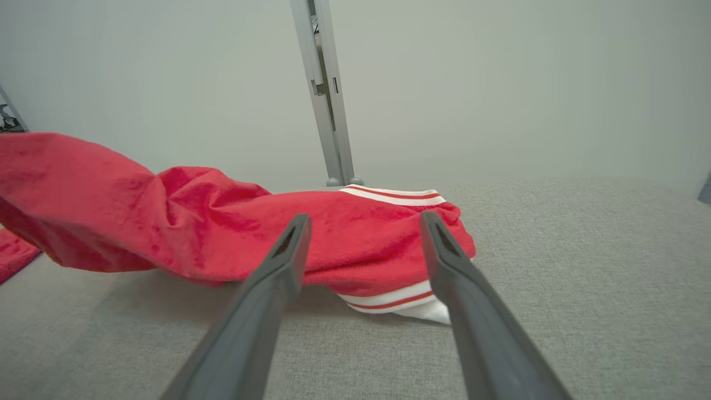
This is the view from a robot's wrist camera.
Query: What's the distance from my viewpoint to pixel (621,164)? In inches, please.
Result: 25.4 inches from the camera.
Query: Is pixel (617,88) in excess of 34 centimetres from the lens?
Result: Yep
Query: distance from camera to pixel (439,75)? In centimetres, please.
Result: 60.8 centimetres from the camera.
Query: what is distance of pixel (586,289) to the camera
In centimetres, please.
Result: Its depth is about 21.6 centimetres.
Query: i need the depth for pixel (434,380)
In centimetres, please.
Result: I'd estimate 17.5 centimetres.
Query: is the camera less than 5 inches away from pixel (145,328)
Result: Nope
